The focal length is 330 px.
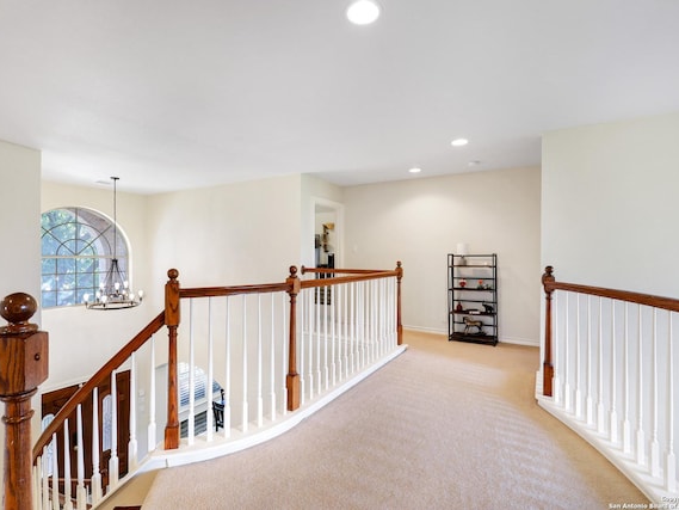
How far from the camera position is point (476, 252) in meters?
4.98

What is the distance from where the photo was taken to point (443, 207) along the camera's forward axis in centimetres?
519

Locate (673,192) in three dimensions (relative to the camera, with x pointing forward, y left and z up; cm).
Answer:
(286, -280, 52)

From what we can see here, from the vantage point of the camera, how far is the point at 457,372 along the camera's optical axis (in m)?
3.53

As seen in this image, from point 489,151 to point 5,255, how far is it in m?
5.36

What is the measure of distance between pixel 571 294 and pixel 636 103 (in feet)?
5.31

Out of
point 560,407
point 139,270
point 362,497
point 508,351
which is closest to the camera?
point 362,497

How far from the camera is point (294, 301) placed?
2.60m

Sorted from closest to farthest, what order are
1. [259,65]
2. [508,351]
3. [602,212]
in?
1. [259,65]
2. [602,212]
3. [508,351]

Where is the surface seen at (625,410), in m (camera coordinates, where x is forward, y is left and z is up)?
(1.96, -1.66, -0.90)

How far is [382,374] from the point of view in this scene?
11.4 feet

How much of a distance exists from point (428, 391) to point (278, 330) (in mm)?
2603

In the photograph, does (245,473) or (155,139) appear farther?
(155,139)

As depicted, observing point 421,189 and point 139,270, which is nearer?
point 421,189

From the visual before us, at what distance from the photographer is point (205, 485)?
1.81 metres

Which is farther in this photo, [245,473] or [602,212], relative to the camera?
[602,212]

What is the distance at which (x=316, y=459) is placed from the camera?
206 cm

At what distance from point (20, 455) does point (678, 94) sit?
13.5ft

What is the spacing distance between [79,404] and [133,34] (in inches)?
86.7

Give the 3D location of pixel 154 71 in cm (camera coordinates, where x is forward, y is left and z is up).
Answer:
(211, 120, 120)

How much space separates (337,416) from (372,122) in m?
2.54

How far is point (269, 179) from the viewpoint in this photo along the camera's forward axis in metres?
5.10

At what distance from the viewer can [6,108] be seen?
2.57 metres
